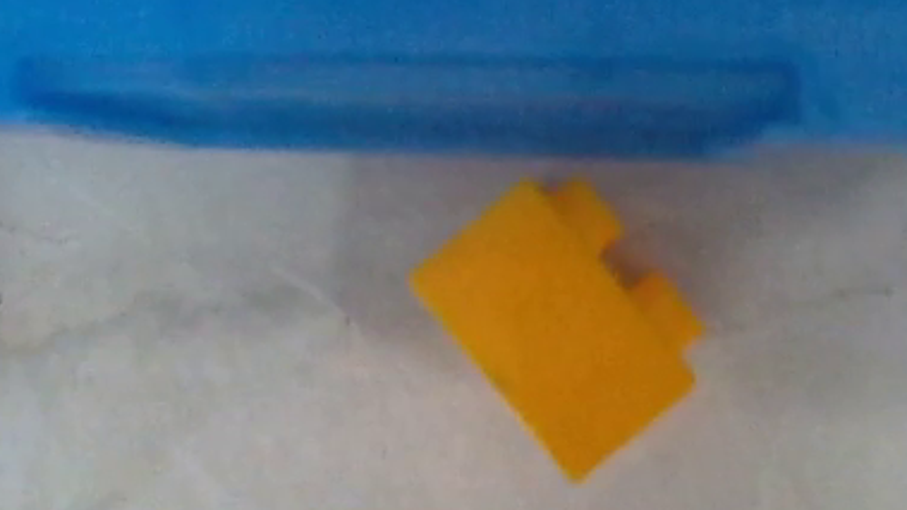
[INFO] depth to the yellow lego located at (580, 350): 10.9 centimetres
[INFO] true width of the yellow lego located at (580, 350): 1.9 centimetres
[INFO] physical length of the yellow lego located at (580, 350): 3.1 centimetres
